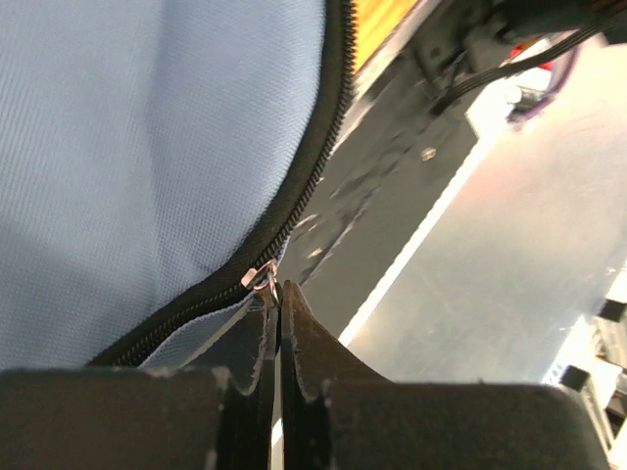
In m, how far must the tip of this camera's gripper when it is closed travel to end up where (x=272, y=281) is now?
0.022

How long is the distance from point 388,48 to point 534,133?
19.6 centimetres

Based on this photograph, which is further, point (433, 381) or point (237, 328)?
point (433, 381)

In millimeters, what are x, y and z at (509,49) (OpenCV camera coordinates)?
(143, -136, 321)

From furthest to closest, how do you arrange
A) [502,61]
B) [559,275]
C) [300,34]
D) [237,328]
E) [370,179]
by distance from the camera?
[559,275], [502,61], [370,179], [300,34], [237,328]

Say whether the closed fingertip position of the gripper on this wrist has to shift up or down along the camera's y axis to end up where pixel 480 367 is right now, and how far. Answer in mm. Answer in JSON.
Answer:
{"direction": "down", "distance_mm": 112}

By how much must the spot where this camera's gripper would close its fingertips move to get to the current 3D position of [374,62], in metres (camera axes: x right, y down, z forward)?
(0.049, -0.124, 0.113)

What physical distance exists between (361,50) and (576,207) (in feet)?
1.143

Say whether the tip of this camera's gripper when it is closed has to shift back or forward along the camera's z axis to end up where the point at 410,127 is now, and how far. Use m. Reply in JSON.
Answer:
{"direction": "forward", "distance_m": 0.140}

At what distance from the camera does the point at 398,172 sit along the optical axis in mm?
290

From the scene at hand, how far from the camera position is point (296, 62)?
4.75 inches

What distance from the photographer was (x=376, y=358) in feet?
1.058

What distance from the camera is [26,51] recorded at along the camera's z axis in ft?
0.429

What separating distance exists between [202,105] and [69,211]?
0.208ft

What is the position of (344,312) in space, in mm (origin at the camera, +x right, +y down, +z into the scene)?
(20, 53, 288)

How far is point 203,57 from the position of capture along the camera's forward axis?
5.25 inches

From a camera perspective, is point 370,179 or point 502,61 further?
point 502,61

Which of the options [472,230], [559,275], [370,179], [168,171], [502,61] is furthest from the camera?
[559,275]

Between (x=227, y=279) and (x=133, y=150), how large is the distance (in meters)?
0.065

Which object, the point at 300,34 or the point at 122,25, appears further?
the point at 122,25

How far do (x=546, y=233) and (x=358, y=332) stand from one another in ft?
0.856

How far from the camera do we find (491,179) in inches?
14.29

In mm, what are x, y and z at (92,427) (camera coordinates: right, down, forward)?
(-16, 14, 29)

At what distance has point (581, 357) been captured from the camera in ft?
1.961

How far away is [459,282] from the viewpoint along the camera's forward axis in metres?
0.369

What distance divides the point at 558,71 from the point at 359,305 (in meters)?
0.277

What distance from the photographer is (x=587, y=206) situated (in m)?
0.494
